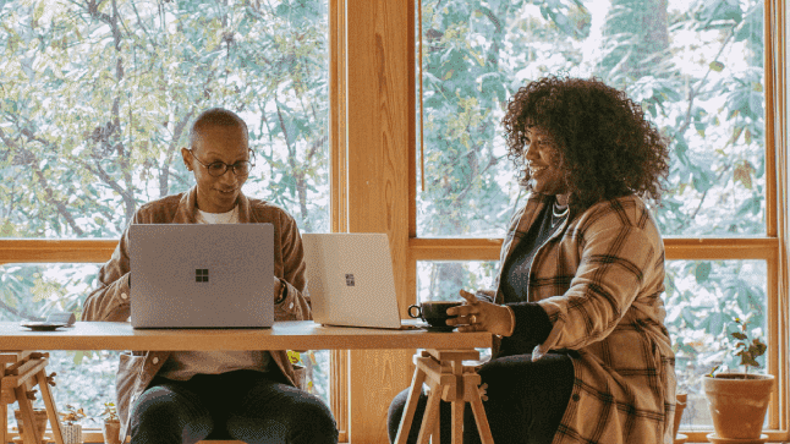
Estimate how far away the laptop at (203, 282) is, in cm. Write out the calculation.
Endpoints: (129, 281), (279, 281)
Physical span ≈ 35.5 cm
Span in pixels = 279 − 129 = 150 px
Focal length ≈ 1650 px
Depth = focal length × physical span / span in pixels = 1650 × 35.5 / 150 = 390.5 cm
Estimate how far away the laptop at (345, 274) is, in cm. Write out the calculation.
Endpoints: (306, 280), (394, 280)
Physical span ≈ 21.2 cm
Span in pixels = 394 − 306 = 88 px
Depth = focal length × physical span / span in pixels = 1650 × 21.2 / 88 = 397.5 cm
